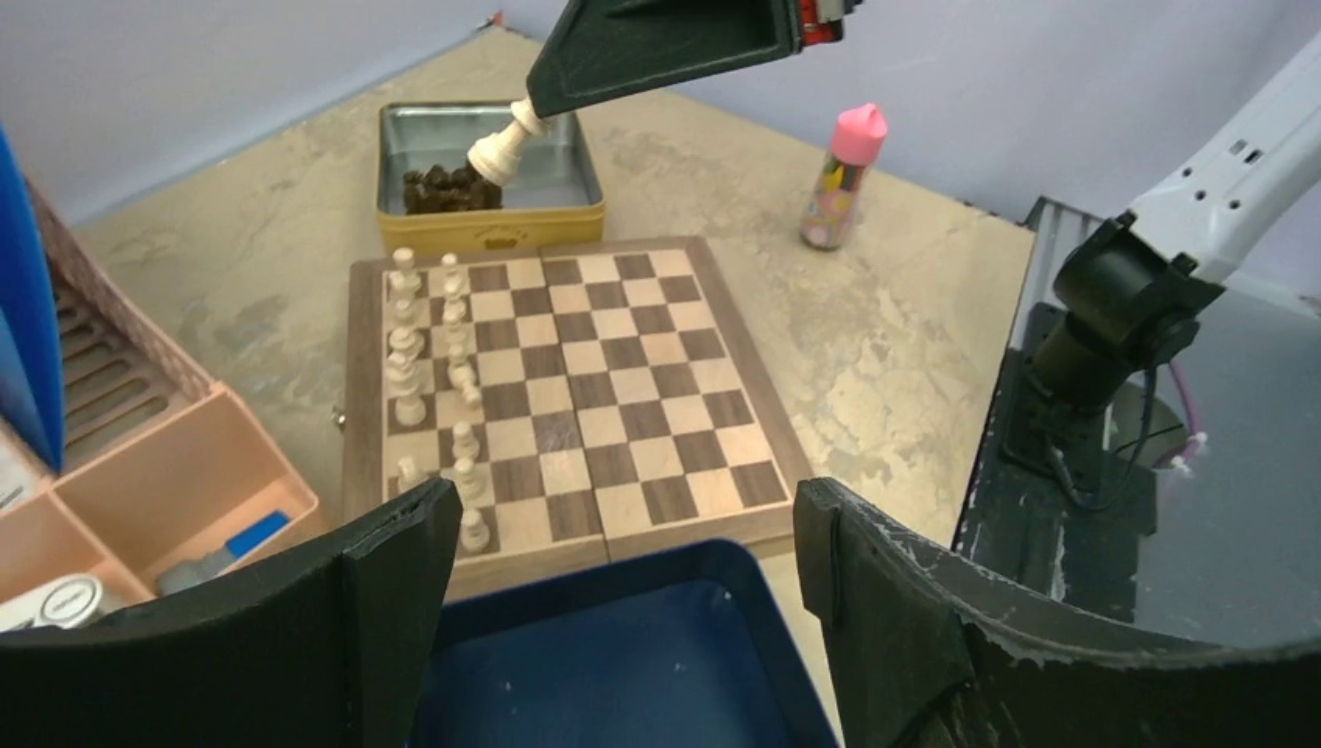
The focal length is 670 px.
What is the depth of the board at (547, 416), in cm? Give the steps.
Actual size ≈ 28.4 cm
Edges: (347, 435), (776, 396)
Apparent size = sqrt((776 - 347)^2 + (435 - 396)^2) = 431 px
Distance = focal length * actual size / apparent size = 670 * 28.4 / 431 = 44.1 cm
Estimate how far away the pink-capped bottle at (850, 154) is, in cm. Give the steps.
Actual size ≈ 13.2 cm
Edges: (816, 246), (870, 103)
Apparent size = sqrt((870 - 816)^2 + (246 - 103)^2) = 153 px
Distance = focal length * actual size / apparent size = 670 * 13.2 / 153 = 57.8 cm
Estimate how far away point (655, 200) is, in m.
0.66
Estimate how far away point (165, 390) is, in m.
0.44
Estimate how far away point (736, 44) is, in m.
0.20
